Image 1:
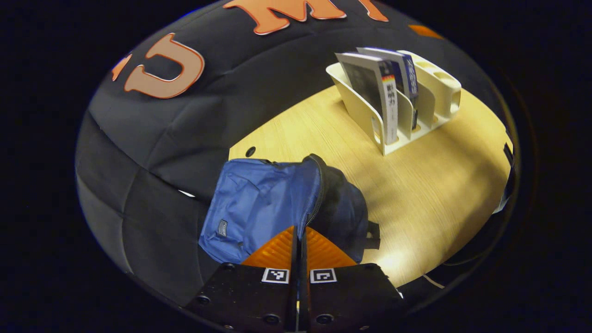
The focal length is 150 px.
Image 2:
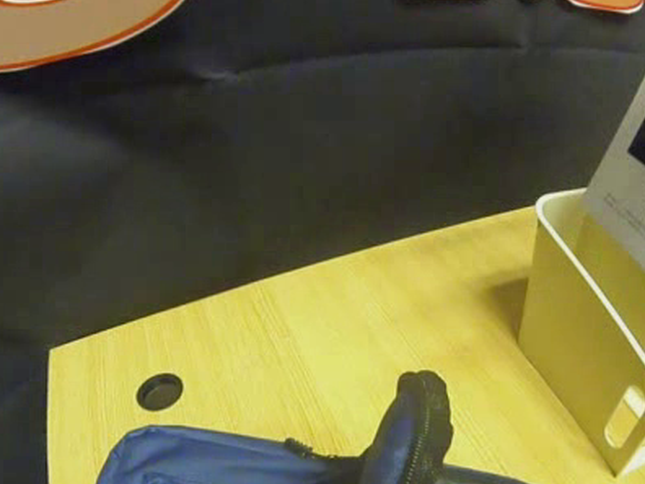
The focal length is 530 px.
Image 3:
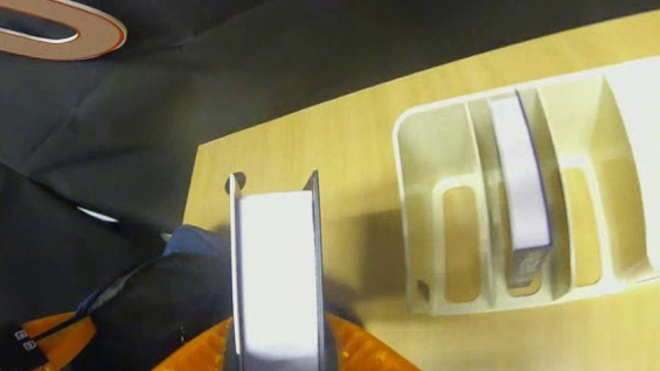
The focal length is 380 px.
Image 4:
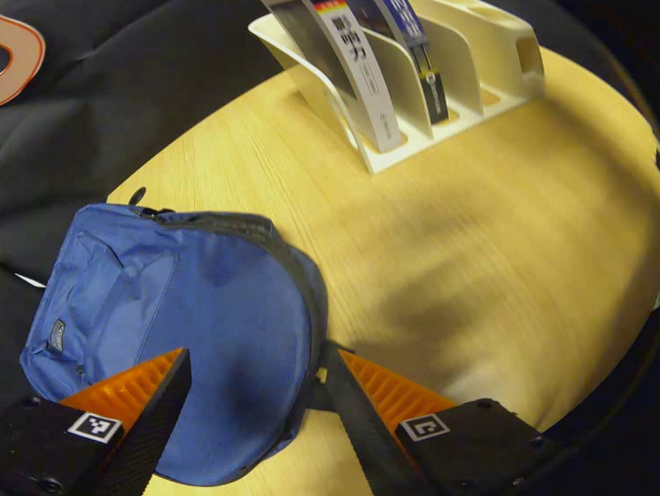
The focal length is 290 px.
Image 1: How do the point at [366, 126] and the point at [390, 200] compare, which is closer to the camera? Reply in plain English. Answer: Should be the point at [390, 200].
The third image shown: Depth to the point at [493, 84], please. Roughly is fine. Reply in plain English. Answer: I'd estimate 57 cm.
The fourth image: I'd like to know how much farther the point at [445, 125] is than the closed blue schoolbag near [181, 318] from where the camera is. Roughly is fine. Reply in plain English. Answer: The point at [445, 125] is 7 cm farther back.
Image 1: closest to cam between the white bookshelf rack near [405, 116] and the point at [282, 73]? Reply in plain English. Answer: I'd say the white bookshelf rack near [405, 116].
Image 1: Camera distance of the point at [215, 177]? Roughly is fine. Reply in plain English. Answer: Around 75 cm.
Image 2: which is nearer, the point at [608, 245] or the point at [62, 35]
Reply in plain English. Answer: the point at [62, 35]
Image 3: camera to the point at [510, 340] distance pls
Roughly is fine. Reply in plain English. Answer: Maybe 43 cm.
